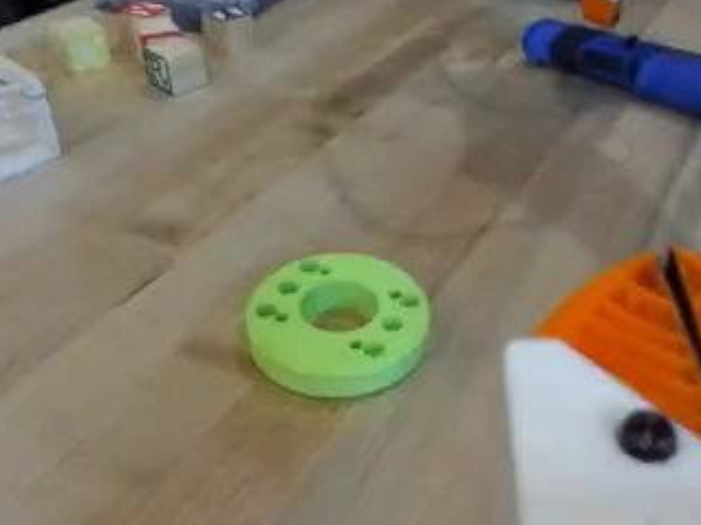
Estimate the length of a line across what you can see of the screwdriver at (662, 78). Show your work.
Real span ~ 4.4 cm
Endpoints: (656, 101), (671, 46)
Span in the image = sqrt((671 - 656)**2 + (101 - 46)**2) = 57 px
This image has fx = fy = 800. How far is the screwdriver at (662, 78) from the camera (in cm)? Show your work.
Distance from the camera = focal length * real span / span in the image = 800 * 4.4 / 57 = 61.8 cm
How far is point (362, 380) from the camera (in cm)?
36.3
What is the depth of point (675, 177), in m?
0.556
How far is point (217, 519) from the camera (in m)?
0.314
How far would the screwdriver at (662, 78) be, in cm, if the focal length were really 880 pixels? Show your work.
Distance from the camera = focal length * real span / span in the image = 880 * 4.4 / 57 = 67.9 cm
